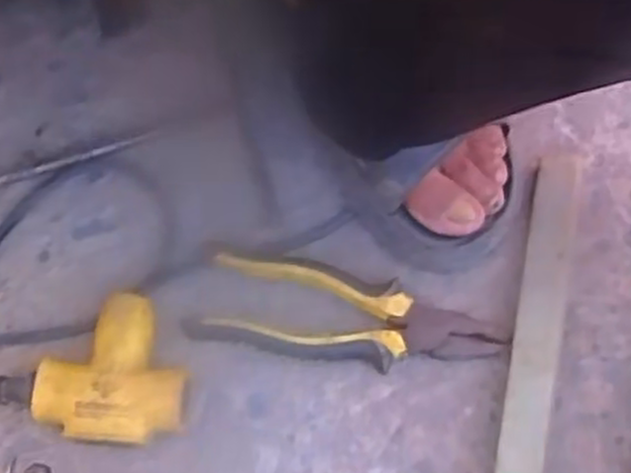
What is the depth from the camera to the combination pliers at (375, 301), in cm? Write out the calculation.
Edge pixels: (184, 321), (508, 344)
Real span across the line of sight ~ 20.2 cm
Span in pixels = sqrt((508 - 184)**2 + (344 - 321)**2) = 325 px
Focal length ~ 790 px
Distance from the camera = focal length * real span / span in pixels = 790 * 20.2 / 325 = 49.1 cm
